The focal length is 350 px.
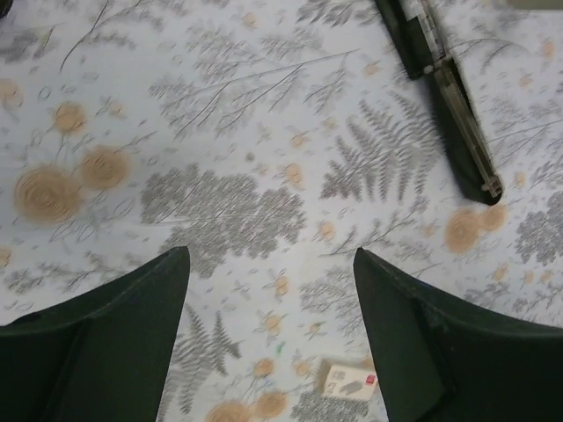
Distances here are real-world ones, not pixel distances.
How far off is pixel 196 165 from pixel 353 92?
0.144 meters

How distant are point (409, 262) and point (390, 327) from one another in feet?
0.825

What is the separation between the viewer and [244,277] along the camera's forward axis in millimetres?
287

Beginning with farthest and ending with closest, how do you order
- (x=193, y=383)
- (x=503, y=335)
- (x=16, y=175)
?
(x=193, y=383) > (x=16, y=175) > (x=503, y=335)

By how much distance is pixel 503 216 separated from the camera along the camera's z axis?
364 mm

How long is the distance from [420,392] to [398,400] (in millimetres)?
18

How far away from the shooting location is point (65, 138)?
232 mm

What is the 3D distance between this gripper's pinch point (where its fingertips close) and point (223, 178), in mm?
133

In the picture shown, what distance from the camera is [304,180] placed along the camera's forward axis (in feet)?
0.947

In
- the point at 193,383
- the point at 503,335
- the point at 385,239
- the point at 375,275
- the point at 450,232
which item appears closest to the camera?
the point at 503,335

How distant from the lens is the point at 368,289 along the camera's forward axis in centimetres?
12.9

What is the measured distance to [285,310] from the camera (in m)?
0.304

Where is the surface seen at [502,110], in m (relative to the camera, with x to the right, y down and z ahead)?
(0.227, -0.103, 0.339)

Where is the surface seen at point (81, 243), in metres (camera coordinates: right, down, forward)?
(-0.138, 0.021, 0.245)

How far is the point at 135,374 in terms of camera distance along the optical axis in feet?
0.306

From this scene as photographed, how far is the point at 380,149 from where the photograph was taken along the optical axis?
305mm

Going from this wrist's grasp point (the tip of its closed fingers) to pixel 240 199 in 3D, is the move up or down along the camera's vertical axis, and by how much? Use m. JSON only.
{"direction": "up", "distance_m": 0.030}

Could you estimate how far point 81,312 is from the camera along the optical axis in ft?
0.254

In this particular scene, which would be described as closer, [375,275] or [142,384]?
[142,384]

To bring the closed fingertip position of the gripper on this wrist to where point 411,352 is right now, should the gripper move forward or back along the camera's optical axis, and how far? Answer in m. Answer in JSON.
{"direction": "back", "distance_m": 0.061}

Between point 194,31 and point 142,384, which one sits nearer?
point 142,384

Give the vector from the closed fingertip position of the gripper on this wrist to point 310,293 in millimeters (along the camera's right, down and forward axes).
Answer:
(33, 53, 159)

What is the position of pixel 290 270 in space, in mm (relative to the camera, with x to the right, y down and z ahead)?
(14, 49, 299)

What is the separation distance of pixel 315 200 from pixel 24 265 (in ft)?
0.727

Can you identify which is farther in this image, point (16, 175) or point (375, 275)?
point (16, 175)

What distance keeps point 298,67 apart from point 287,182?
0.091 m

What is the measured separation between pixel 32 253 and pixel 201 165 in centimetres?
13.2
